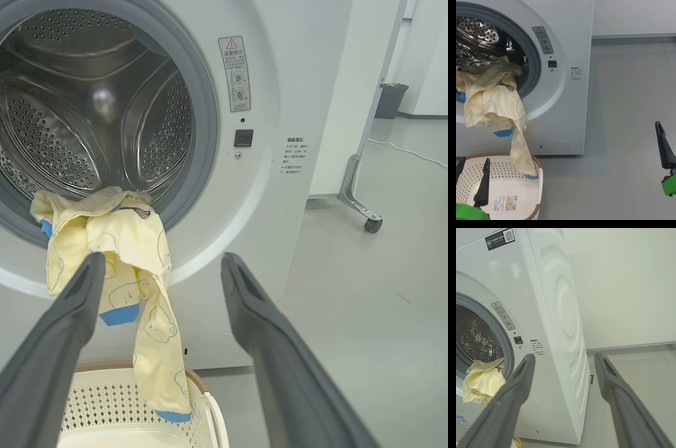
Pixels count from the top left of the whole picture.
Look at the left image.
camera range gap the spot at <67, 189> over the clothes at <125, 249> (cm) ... 9.2
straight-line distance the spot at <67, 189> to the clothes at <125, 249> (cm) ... 19.0
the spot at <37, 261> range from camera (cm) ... 42.2
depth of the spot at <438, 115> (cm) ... 304.2
